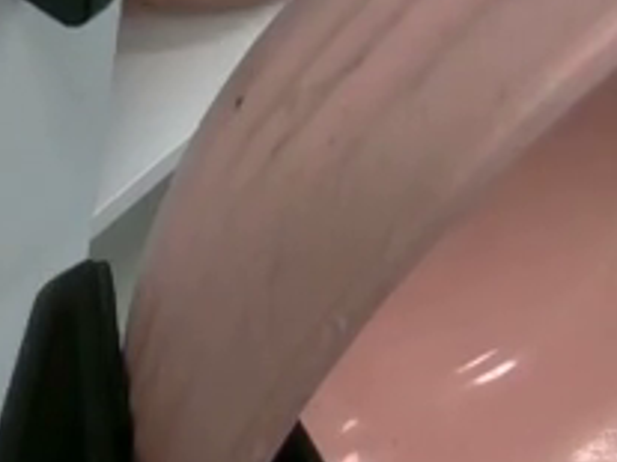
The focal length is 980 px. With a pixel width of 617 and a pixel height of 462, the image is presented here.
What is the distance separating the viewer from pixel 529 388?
0.526 feet

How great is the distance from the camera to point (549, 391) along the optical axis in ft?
0.530

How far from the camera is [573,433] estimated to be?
0.164 m

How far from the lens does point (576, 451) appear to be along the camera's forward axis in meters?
0.164

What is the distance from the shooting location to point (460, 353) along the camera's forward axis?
0.155 m
